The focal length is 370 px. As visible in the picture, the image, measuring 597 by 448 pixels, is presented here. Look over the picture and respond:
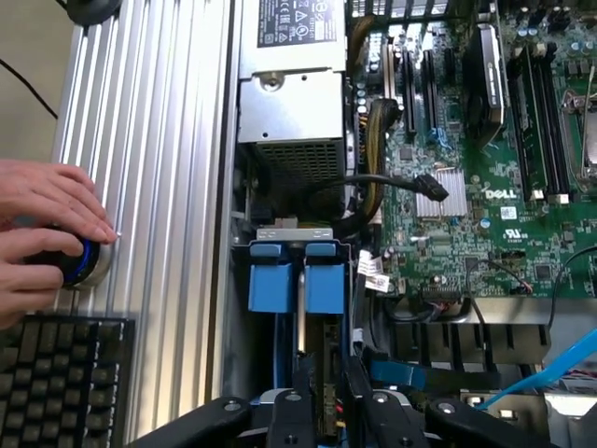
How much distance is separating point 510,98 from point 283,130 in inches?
10.44

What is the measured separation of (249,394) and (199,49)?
39.7 centimetres

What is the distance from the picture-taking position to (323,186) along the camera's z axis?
0.914ft

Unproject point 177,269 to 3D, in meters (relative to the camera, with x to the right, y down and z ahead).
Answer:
(-0.127, 0.043, 0.389)

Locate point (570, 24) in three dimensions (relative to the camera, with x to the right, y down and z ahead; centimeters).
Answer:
(27.1, -20.2, 36.2)

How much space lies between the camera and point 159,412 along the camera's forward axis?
1.174 feet

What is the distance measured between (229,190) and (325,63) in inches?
3.85

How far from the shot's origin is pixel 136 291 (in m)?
0.389

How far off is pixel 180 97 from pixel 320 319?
34.4 centimetres

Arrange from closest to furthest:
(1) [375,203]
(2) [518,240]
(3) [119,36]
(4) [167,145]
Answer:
(1) [375,203]
(2) [518,240]
(4) [167,145]
(3) [119,36]

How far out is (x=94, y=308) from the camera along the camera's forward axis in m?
0.389

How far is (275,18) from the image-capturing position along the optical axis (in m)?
0.235

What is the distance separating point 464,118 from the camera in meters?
0.359

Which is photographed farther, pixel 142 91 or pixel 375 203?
pixel 142 91

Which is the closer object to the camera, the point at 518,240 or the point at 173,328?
the point at 518,240

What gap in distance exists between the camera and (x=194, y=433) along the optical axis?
91mm

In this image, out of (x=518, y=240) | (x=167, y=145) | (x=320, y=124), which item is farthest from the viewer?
(x=167, y=145)

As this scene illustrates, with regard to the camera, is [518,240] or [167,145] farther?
[167,145]

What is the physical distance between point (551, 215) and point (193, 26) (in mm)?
450

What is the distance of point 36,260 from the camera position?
1.159 ft

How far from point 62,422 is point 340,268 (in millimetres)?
310

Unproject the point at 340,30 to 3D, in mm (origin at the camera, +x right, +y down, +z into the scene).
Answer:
(26, -123, 227)

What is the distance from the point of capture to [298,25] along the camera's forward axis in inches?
9.11
